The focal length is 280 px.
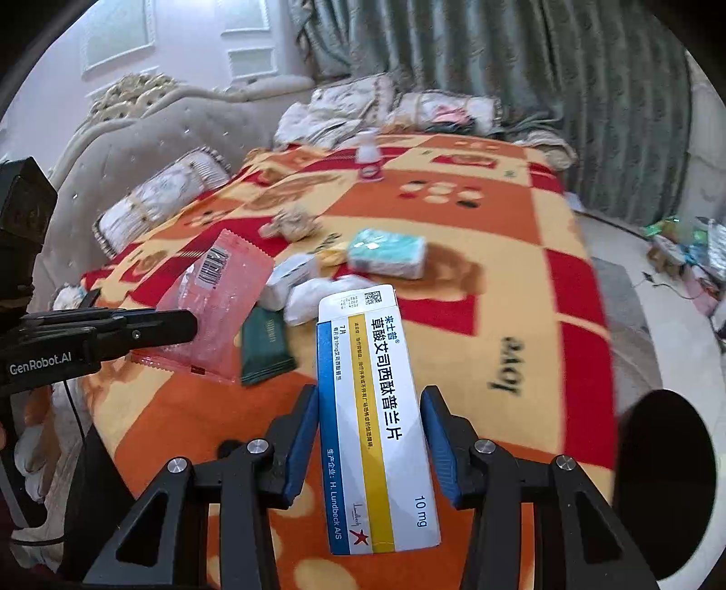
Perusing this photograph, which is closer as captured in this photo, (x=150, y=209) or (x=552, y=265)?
(x=552, y=265)

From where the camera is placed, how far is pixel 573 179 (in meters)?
1.333

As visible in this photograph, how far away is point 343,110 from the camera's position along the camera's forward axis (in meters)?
1.420

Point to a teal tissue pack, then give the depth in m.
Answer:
(388,252), 0.271 m

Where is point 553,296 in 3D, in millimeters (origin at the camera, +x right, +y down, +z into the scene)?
(191, -27, 238)

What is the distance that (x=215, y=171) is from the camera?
3.141 feet

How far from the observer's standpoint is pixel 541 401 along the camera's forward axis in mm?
170

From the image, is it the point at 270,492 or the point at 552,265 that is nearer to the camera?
the point at 270,492

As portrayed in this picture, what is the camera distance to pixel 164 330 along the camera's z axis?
10.9 centimetres

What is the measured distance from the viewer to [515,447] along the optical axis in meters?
0.152

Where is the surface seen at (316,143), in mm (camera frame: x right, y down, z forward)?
(-278, -1024, 1343)

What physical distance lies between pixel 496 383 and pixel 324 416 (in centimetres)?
13.9

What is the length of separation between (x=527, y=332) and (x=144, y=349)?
27.5 cm

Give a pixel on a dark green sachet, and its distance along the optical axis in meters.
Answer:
(266, 347), 0.226 meters

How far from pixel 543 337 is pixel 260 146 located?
5.626 ft

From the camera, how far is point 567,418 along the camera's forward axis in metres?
0.156

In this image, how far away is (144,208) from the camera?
72.6cm

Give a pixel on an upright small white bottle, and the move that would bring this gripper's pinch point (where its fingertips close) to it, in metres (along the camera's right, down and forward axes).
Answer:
(369,157), offset (0.006, -0.356, 0.344)

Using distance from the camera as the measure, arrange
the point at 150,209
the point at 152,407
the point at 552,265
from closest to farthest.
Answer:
the point at 152,407
the point at 552,265
the point at 150,209

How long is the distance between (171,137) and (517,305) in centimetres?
143.5
